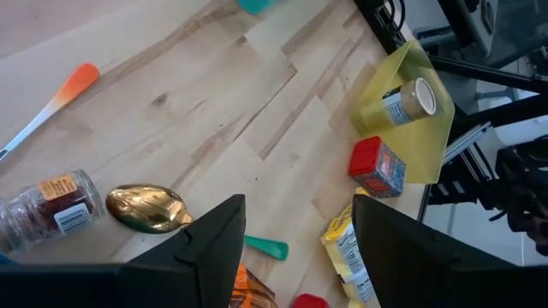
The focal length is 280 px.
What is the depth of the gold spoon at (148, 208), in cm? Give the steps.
True span ~ 4.2 cm
Opposite edges: (148, 184), (148, 233)
Span in pixels = 233 - 184 = 49 px
Depth = focal length * true span / span in pixels = 280 * 4.2 / 49 = 24.0 cm
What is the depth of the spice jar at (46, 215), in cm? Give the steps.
True span ~ 3.7 cm
Opposite edges: (36, 185), (55, 238)
Span in pixels = sqrt((55 - 36)**2 + (238 - 185)**2) = 56 px
Depth = focal length * true span / span in pixels = 280 * 3.7 / 56 = 18.5 cm
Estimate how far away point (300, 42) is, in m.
0.44
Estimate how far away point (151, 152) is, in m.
0.26
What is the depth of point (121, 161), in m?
0.25
